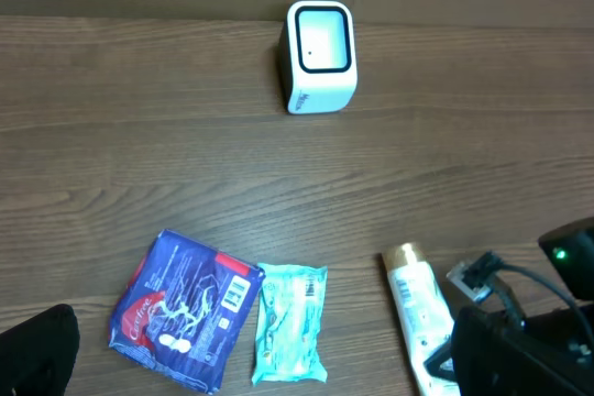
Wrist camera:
[request] Does the white barcode scanner lie on the left-hand or right-hand side of the gripper?
[reply] right
[request] Checking alignment with the teal packet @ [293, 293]: does the arm go left or right?
[reply] right
[request] What is the depth value of the white barcode scanner, in centimeters?
[reply] ~44.9 cm
[request] How far does the arm still need to advance before the fingertips are even with the teal packet, in centimeters?
[reply] ~24.3 cm
